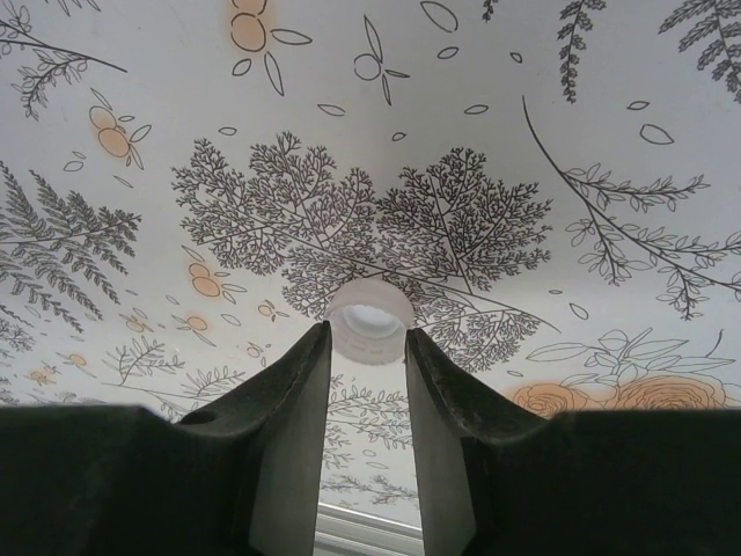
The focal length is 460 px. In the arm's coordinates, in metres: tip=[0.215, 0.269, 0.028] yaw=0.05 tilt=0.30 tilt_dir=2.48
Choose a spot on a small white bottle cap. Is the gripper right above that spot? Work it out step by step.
Small white bottle cap: at (368, 313)
Where the gripper would land: (375, 312)
Error right in the picture ≈ -0.003 m
Error up in the picture ≈ -0.003 m
Picture right, in the arm's axes = (cos(yaw), sin(yaw)) = (cos(0.05), sin(0.05)) = (0.999, 0.050)
Picture up, in the arm's axes = (-sin(yaw), cos(yaw)) = (-0.050, 0.999)
Move = error right × picture right + error up × picture up = -0.003 × (0.999, 0.050) + (-0.003) × (-0.050, 0.999) = (-0.003, -0.003) m
Goal = tip + move = (0.215, 0.269) + (-0.003, -0.003) = (0.212, 0.266) m
Distance to move = √((-0.003)² + (-0.003)²) = 0.004 m
Lined up (within 0.02 m)? 0.004 < 0.02, so yes
